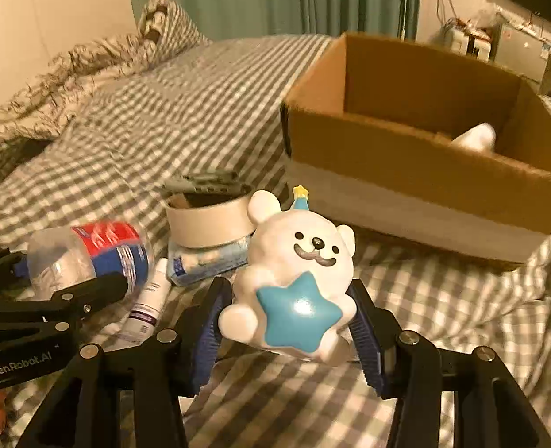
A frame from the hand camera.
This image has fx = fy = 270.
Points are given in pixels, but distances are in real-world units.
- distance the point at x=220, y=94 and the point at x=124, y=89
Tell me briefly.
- Just about 7.5 inches.
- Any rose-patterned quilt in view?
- no
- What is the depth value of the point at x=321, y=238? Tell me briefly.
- Approximately 4.1 inches.
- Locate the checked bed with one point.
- x=199, y=93
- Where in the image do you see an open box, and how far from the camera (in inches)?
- x=420, y=164, 5.2 inches
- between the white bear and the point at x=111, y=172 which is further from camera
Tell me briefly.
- The point at x=111, y=172 is deeper.
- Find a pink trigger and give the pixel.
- No pink trigger in view, so I can't say.
